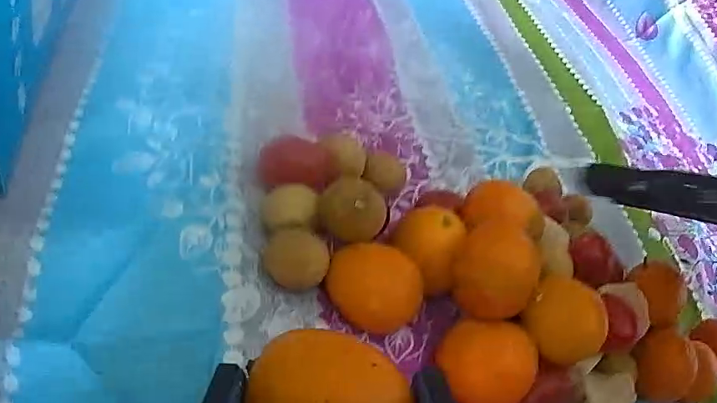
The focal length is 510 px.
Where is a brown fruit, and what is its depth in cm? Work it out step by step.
Position in the image: (350, 209)
Endpoints: (318, 210), (386, 210)
Size in the image = 386 - 318 = 68 px
Physical size ≈ 2.7 cm
Depth = focal length * physical size / size in the image = 510 * 2.7 / 68 = 20.2 cm
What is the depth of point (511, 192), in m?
0.22
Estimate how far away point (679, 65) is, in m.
0.55
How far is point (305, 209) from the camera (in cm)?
20.3
